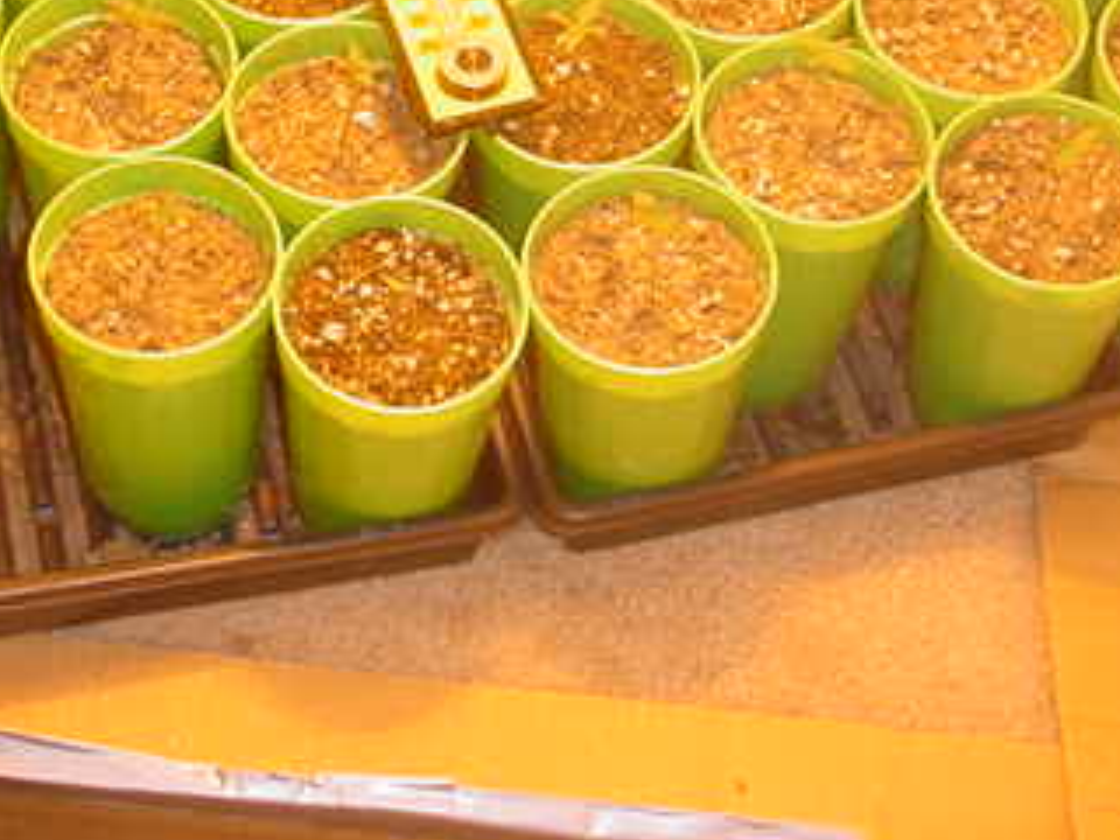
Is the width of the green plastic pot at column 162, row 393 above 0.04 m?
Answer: Yes.
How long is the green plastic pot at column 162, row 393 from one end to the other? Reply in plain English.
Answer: Around 0.15 m long.
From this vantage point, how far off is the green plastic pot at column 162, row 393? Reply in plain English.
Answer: 1.40 m, roughly.
